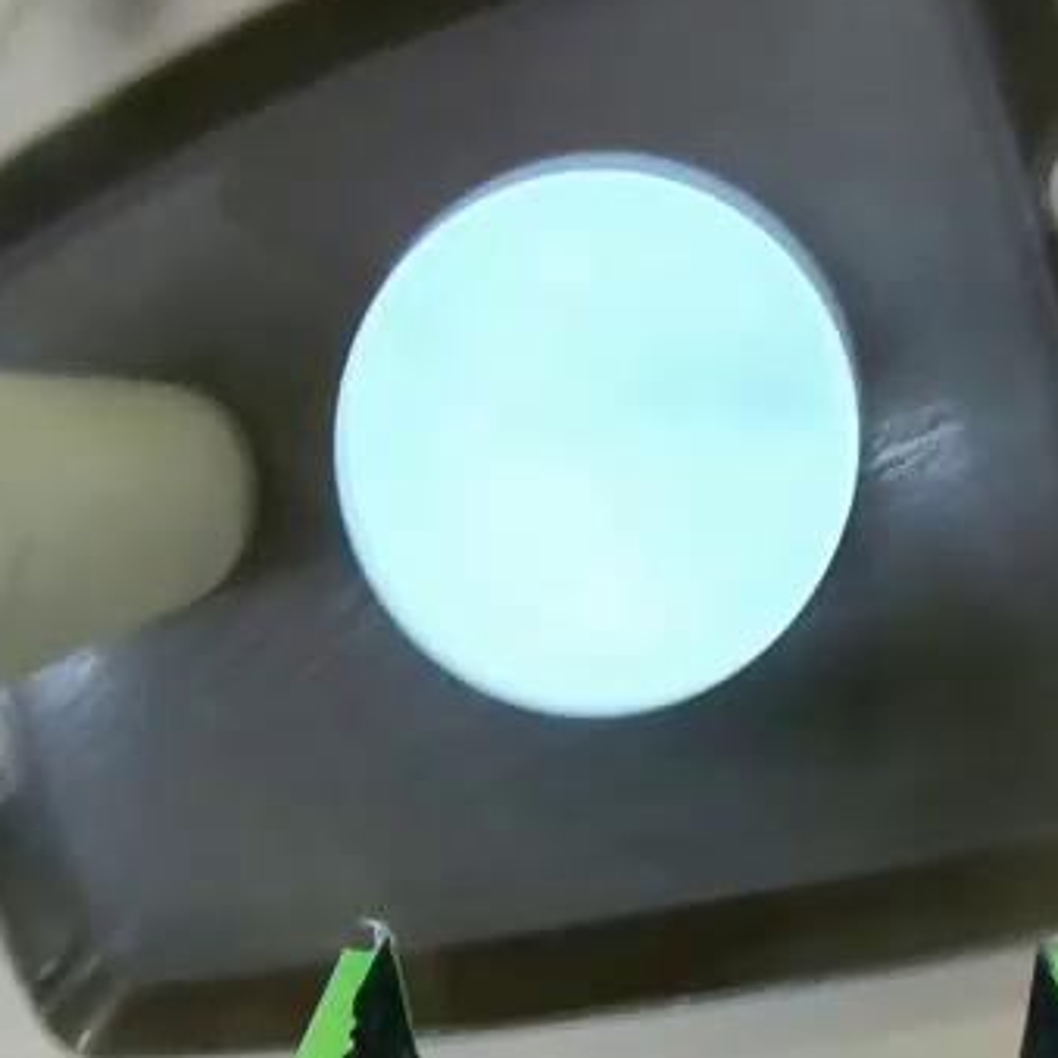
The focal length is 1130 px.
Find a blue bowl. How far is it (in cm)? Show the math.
Position in the image: (597, 441)
Edges: (597, 157), (597, 716)
Apparent size = 716 - 157 = 559 px
Real size ~ 11.8 cm
Distance = focal length * real size / apparent size = 1130 * 11.8 / 559 = 23.9 cm
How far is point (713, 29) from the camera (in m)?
0.256
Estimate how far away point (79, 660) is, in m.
0.330
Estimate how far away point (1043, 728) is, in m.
0.284
